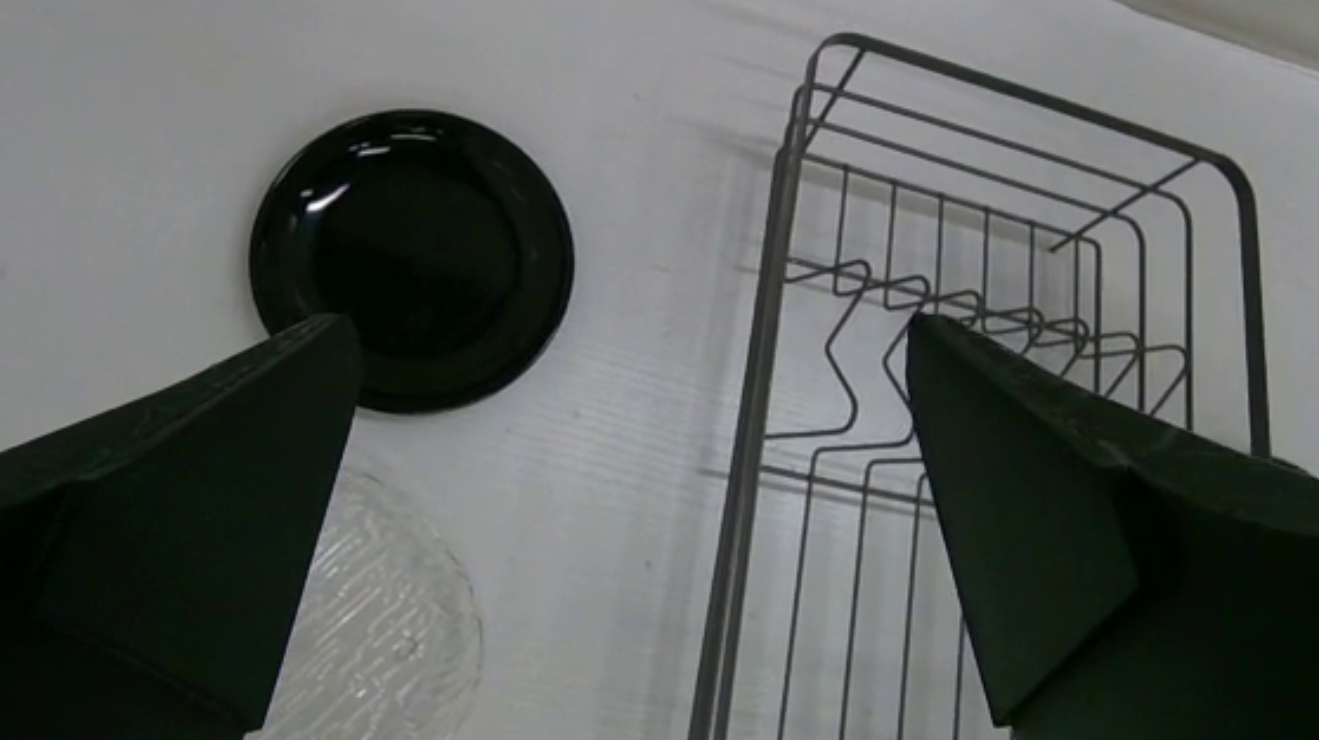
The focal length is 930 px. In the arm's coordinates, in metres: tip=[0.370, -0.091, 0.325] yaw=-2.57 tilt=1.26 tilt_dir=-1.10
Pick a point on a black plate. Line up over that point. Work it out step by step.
Black plate: pixel (414, 225)
Going straight down, the gripper lands at: (461, 492)
Error right in the picture ~ -0.032 m
Error up in the picture ~ 0.124 m
Picture right, in the arm's axes = (cos(yaw), sin(yaw)) = (cos(-2.57), sin(-2.57)) = (-0.841, -0.541)
Picture up, in the arm's axes = (-sin(yaw), cos(yaw)) = (0.541, -0.841)
Move = error right * picture right + error up * picture up = -0.032 * (-0.841, -0.541) + 0.124 * (0.541, -0.841) = (0.094, -0.087) m
New position = tip + move = (0.370, -0.091) + (0.094, -0.087) = (0.464, -0.178) m
Length of the move = sqrt(0.094**2 + (-0.087)**2) = 0.128 m
Lined up before the move (within 0.02 m)? 0.128 >= 0.02, so no
